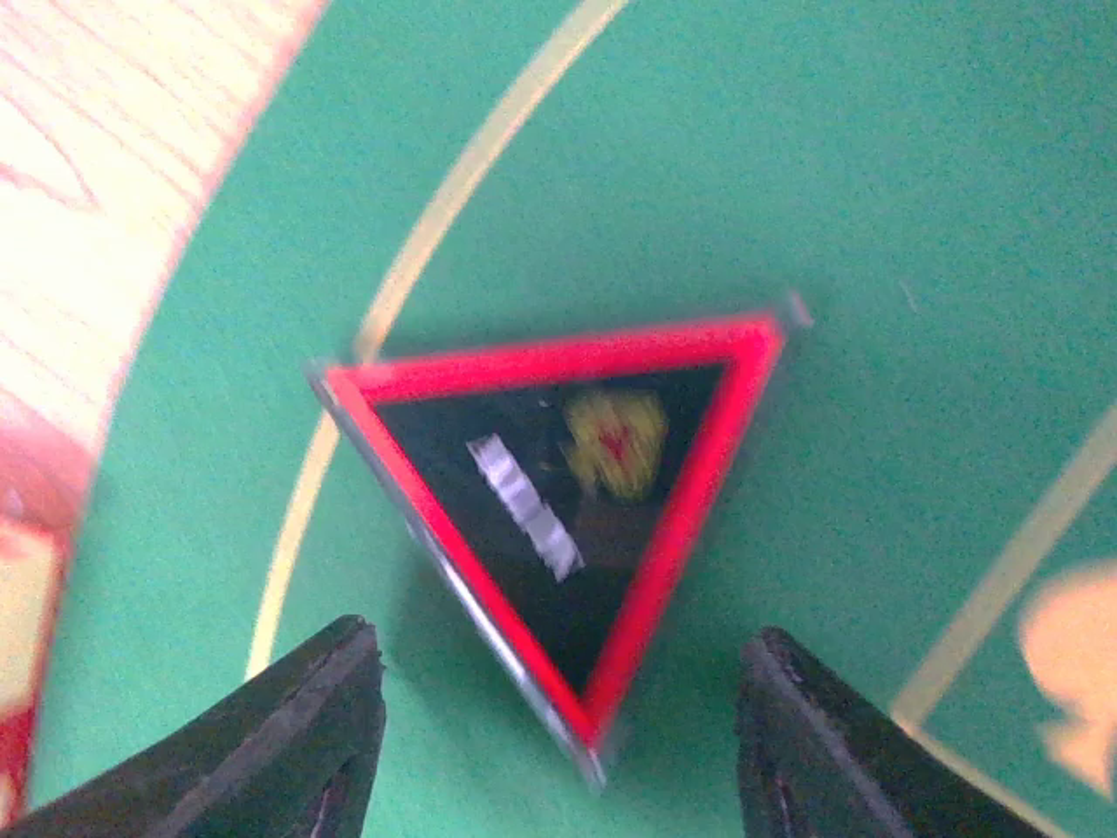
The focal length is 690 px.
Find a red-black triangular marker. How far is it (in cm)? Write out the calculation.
Position in the image: (576, 498)
Opposite edges: (557, 339), (613, 722)
Size in pixels = √((613 − 557)² + (722 − 339)²) = 387 px
Actual size ≈ 5.1 cm
Distance from the camera = focal length × actual size ÷ size in pixels = 690 × 5.1 ÷ 387 = 9.1 cm
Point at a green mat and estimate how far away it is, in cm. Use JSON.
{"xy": [838, 210], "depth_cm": 9.3}
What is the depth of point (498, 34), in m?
0.10
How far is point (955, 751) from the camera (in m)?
0.09
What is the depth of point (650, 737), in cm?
9.7
